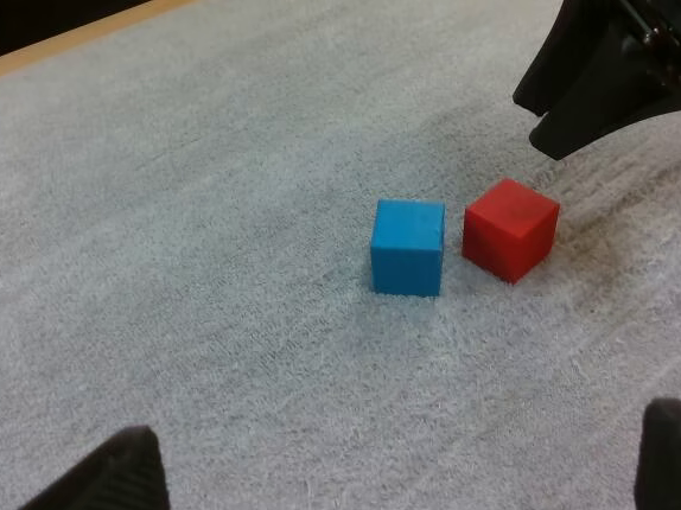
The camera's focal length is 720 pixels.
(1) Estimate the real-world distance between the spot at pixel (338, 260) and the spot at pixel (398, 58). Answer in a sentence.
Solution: The vector from the spot at pixel (338, 260) to the spot at pixel (398, 58) has a length of 176 millimeters.
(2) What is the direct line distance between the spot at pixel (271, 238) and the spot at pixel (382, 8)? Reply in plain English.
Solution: Straight-line distance, the spot at pixel (271, 238) to the spot at pixel (382, 8): 225 millimeters.
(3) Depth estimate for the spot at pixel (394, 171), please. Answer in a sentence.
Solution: The spot at pixel (394, 171) lies at roughly 417 millimeters from the camera.
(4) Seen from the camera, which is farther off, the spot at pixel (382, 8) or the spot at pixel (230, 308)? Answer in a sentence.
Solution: Between the spot at pixel (382, 8) and the spot at pixel (230, 308), the more distant from the lens is the spot at pixel (382, 8).
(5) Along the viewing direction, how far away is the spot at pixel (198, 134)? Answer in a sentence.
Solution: The camera is separated from the spot at pixel (198, 134) by 461 millimeters.
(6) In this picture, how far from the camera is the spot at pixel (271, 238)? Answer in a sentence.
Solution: The camera is separated from the spot at pixel (271, 238) by 396 millimeters.
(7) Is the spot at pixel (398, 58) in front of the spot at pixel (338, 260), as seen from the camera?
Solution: No.
